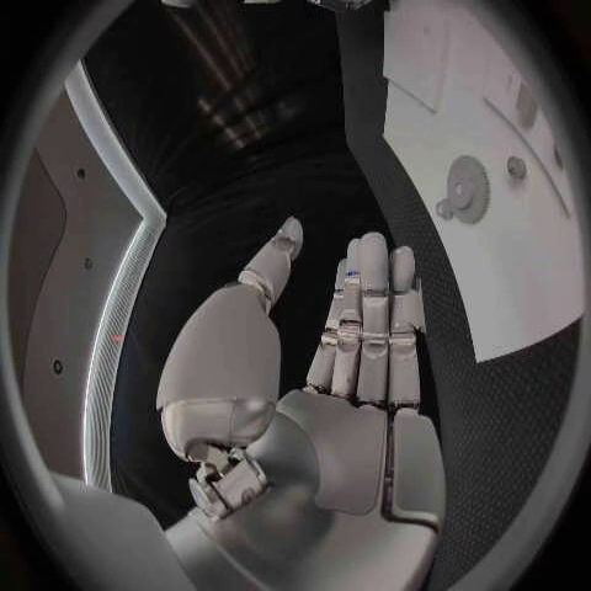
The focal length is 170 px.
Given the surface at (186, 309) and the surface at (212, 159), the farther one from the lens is the surface at (212, 159).
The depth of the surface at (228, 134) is 114.4 cm.
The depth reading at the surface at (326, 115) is 106.1 cm.
